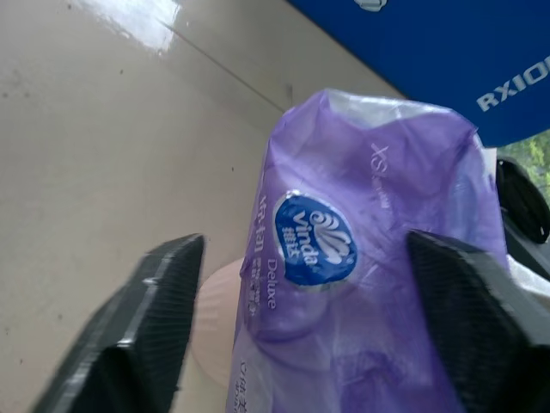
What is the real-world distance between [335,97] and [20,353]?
18.6 centimetres

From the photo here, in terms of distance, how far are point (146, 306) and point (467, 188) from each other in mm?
109

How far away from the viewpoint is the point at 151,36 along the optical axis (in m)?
0.240

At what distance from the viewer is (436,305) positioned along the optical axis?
0.087 metres

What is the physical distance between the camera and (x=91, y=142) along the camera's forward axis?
0.201m

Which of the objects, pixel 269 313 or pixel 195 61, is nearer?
pixel 269 313

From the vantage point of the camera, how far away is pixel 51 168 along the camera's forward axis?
18.8cm

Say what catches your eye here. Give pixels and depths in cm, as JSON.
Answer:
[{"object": "purple tissue pack", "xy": [369, 258], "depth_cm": 10.1}]

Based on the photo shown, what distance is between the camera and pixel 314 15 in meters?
0.302

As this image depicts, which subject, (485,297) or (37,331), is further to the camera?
(37,331)

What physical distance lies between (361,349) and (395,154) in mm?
65

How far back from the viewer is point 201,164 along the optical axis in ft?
0.764

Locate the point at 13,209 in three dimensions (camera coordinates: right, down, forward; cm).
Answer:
(-13.4, 0.2, 17.5)

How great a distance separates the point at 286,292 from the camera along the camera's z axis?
0.090 m

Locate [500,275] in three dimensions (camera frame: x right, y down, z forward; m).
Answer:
(0.048, 0.015, 0.070)

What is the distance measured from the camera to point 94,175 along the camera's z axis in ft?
0.649

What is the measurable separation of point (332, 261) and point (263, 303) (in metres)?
0.022

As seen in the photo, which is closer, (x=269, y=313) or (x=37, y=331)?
(x=269, y=313)
